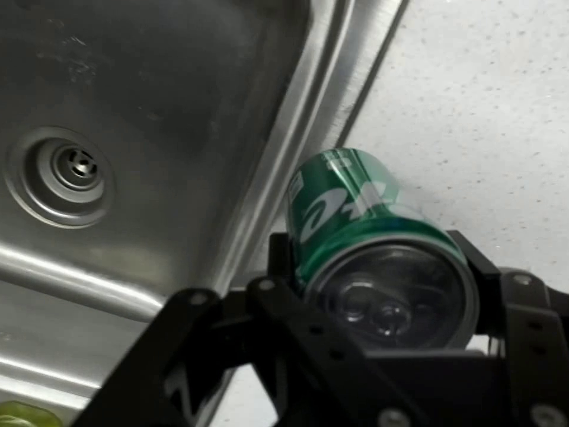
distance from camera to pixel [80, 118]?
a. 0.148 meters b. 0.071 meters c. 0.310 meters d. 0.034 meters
c.
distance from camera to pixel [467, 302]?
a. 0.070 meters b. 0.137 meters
b.
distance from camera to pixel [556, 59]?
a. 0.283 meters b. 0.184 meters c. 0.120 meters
a.
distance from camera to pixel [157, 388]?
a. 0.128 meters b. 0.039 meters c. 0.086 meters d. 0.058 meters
c.
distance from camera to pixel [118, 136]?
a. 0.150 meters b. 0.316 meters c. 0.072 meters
b.
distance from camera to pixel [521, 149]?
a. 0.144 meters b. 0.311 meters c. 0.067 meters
b.
